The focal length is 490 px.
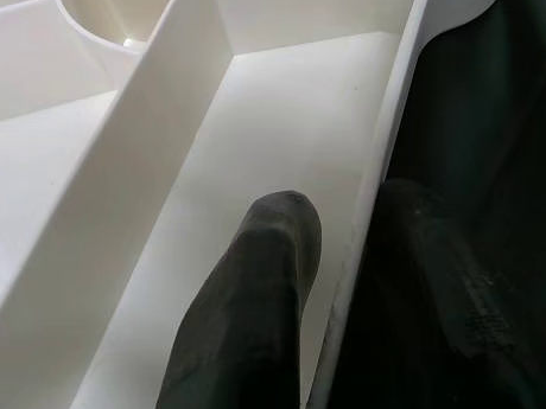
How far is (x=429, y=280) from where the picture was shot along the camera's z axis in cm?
6.5

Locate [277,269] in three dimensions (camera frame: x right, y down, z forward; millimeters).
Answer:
(1, 9, 66)

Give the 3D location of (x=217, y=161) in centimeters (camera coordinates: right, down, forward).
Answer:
(-1.6, -1.3, 14.4)

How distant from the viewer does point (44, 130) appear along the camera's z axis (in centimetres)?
15.8

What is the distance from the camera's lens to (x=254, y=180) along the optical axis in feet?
0.451

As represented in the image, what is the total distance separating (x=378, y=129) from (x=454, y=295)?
0.170 feet

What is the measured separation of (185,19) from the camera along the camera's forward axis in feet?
0.441

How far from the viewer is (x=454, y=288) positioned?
62 mm

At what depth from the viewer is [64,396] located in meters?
0.116

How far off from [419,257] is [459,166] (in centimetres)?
6.1

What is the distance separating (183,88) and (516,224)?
96mm

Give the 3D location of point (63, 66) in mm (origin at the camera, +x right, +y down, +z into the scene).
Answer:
(-62, -41, 144)

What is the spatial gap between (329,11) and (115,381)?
0.374 feet

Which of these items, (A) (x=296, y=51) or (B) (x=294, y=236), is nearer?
(B) (x=294, y=236)

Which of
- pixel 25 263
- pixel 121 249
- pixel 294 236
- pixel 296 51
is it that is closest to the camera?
pixel 294 236

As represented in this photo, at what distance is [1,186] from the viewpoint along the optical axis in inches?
6.22

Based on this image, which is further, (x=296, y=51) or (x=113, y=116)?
(x=296, y=51)

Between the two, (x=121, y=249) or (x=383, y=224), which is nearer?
(x=383, y=224)

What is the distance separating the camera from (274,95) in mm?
149

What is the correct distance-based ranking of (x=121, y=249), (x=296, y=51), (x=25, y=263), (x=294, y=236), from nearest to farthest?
(x=294, y=236) → (x=25, y=263) → (x=121, y=249) → (x=296, y=51)

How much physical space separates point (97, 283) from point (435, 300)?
0.085 metres

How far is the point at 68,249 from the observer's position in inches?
4.19
